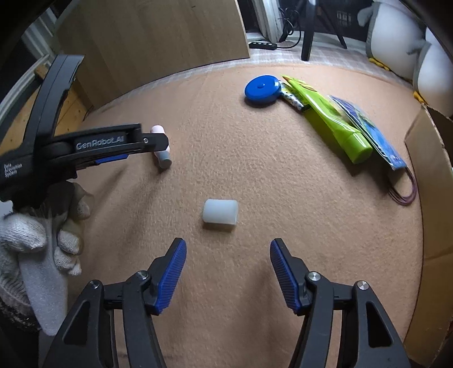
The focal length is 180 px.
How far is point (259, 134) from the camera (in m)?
0.18
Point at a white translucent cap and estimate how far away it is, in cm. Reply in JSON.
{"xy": [220, 214], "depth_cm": 14.9}
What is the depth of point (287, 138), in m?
0.17
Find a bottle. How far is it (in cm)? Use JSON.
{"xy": [162, 157], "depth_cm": 18.9}
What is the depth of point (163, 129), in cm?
21.3
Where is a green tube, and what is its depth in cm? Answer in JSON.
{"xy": [334, 124], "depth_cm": 13.6}
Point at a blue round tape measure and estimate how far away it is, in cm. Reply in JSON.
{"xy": [262, 89], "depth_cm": 18.8}
